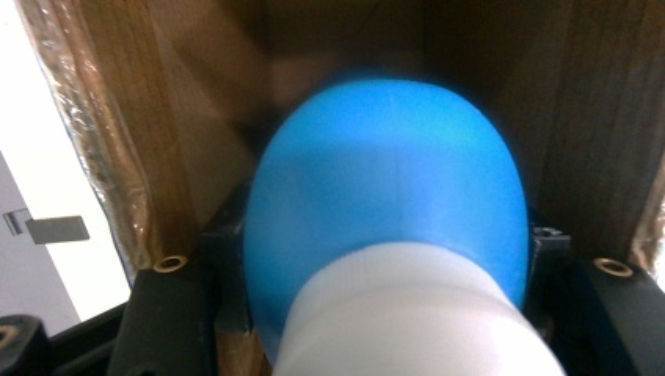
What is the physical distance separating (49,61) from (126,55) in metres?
0.013

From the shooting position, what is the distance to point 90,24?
5.2cm

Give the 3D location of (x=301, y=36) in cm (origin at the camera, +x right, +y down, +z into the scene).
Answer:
(-1.8, -9.0, 20.2)

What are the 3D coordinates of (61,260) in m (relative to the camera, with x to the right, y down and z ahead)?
(-0.225, 0.060, 0.280)

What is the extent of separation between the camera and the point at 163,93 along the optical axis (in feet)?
0.240

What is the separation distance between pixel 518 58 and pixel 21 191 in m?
0.335

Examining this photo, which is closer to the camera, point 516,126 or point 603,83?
point 603,83

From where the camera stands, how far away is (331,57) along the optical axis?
0.678ft

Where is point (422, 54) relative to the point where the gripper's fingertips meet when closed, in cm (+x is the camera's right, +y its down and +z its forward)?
(4.4, -8.8, 9.0)

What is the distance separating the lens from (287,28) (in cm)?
20.0

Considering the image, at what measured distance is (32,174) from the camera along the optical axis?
0.826ft

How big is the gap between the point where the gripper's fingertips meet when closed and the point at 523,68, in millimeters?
65

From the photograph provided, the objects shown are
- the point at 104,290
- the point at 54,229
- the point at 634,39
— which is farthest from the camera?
the point at 104,290

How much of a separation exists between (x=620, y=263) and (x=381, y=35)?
0.176m

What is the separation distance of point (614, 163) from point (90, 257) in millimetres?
338

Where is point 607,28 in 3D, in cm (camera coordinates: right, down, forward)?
(5.6, -3.3, 6.9)

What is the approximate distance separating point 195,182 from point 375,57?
0.161m

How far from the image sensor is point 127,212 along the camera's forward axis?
0.199 feet

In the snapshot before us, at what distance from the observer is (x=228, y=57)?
119 mm

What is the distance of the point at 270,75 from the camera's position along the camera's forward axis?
0.651 feet

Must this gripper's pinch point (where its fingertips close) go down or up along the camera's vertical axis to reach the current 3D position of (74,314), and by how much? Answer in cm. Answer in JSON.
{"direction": "down", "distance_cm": 10.9}

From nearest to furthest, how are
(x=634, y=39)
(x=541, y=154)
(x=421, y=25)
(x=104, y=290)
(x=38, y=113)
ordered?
1. (x=634, y=39)
2. (x=541, y=154)
3. (x=421, y=25)
4. (x=38, y=113)
5. (x=104, y=290)

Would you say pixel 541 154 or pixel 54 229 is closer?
pixel 541 154

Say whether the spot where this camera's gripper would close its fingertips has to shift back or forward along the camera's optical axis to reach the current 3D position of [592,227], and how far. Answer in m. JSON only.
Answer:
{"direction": "back", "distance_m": 0.044}

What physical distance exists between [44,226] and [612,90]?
0.352 metres

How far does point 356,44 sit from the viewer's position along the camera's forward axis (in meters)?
0.204

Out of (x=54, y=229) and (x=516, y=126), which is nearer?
(x=516, y=126)
